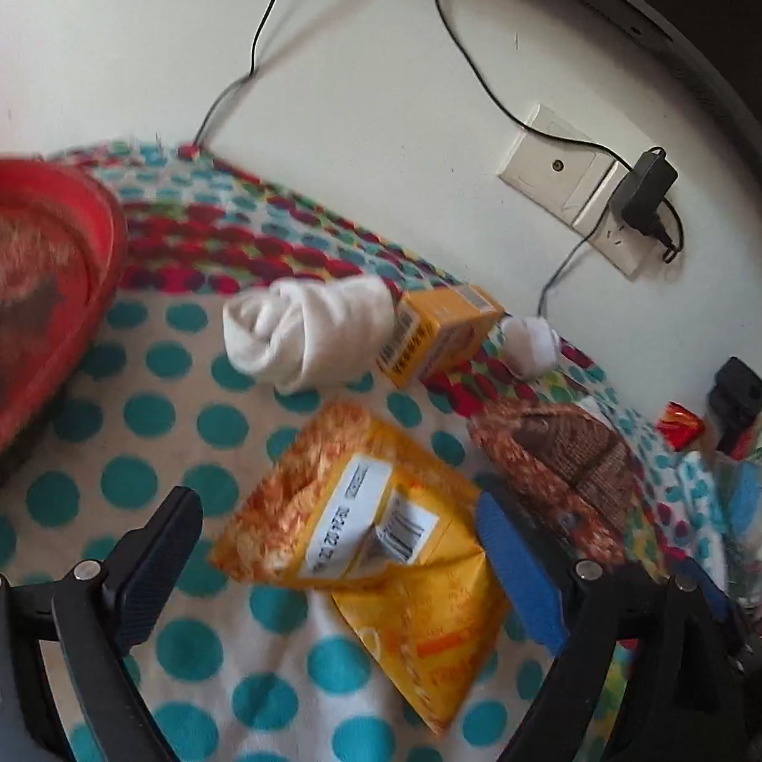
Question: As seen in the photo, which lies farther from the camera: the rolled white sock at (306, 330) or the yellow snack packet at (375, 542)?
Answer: The rolled white sock

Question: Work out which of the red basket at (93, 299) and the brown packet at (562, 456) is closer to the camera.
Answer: The red basket

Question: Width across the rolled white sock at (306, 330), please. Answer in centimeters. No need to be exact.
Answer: Approximately 5cm

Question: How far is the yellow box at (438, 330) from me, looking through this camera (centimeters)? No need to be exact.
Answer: Approximately 20cm

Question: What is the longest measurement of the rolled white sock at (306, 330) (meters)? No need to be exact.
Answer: Approximately 0.08m

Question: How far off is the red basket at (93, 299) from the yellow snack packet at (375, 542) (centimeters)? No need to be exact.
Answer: Approximately 15cm

